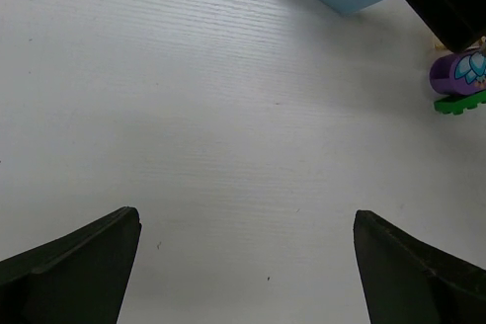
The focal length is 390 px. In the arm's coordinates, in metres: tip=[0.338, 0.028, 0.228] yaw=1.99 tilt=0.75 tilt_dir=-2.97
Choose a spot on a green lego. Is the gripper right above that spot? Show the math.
Green lego: at (455, 104)
Spot straight below the gripper: (203, 156)
Gap right in the picture: about 0.238 m
Gap up in the picture: about 0.047 m
Picture right, in the arm's axes = (cos(yaw), sin(yaw)) = (cos(1.99), sin(1.99)) = (-0.407, 0.913)
Picture up, in the arm's axes = (-sin(yaw), cos(yaw)) = (-0.913, -0.407)
Move = gap right * picture right + gap up * picture up = 0.238 * (-0.407, 0.913) + 0.047 * (-0.913, -0.407) = (-0.140, 0.198) m
Goal = tip + move = (0.338, 0.028) + (-0.140, 0.198) = (0.198, 0.226) m
Distance to move = sqrt((-0.140)^2 + 0.198^2) = 0.242 m
Lined up (within 0.02 m)? 0.242 >= 0.02, so no
